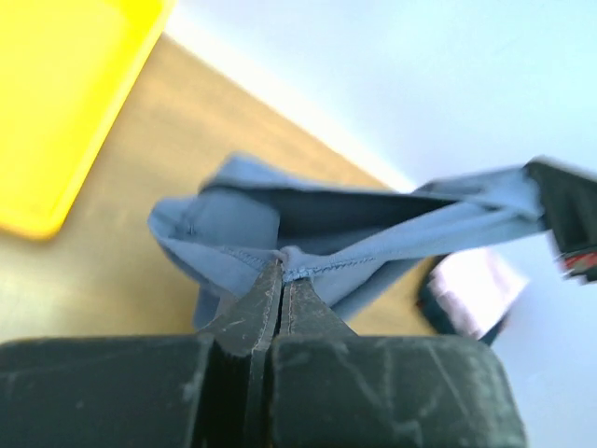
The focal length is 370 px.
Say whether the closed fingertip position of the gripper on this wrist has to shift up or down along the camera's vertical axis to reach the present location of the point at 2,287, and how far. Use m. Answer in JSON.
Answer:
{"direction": "down", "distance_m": 0.042}

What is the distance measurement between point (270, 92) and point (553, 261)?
30.17 inches

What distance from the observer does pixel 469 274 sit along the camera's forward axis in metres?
0.788

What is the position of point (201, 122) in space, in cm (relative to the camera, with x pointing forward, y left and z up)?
(55.3, 15.1, 16.2)

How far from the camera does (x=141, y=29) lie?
515 mm

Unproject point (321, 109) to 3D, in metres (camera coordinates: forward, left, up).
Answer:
(0.684, -0.038, 0.224)

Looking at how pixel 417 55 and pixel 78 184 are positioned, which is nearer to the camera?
pixel 78 184

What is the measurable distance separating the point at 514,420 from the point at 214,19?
0.642 meters

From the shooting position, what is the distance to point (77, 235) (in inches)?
16.20

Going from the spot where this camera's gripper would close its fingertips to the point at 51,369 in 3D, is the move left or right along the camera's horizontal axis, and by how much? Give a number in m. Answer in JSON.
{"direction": "left", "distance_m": 0.016}

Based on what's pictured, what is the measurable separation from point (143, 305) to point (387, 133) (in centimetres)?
53.3

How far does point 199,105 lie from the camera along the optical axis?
558 mm

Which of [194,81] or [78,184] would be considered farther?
[194,81]

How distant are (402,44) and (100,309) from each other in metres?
0.545

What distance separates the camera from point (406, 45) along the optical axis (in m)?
0.545

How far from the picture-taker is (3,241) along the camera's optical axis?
369 millimetres

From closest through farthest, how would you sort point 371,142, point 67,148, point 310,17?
1. point 67,148
2. point 310,17
3. point 371,142

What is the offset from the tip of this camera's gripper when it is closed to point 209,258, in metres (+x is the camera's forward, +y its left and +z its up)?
(0.015, 0.035, 0.003)

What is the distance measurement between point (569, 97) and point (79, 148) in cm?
72.0

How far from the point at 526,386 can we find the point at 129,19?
1.036 metres

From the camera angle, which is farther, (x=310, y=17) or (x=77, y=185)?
(x=310, y=17)

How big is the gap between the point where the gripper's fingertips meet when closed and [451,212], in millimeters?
103

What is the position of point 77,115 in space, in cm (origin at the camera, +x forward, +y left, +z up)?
(44.3, 27.4, 14.0)

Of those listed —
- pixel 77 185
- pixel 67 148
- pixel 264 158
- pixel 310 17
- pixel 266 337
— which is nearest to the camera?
pixel 266 337

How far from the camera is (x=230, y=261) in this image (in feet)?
0.533

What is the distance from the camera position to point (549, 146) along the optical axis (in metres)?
0.673

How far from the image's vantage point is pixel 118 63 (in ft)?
1.612
